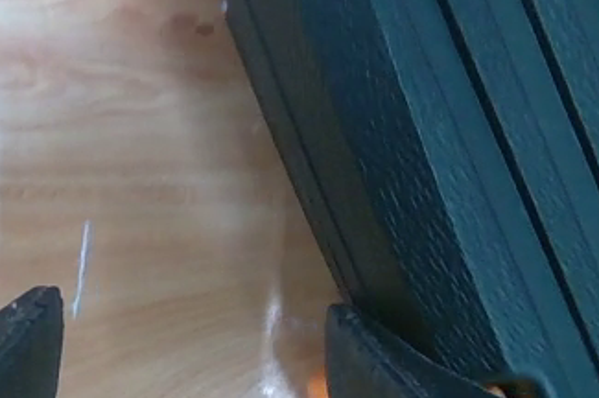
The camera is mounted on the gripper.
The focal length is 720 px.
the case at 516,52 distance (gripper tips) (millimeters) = 78
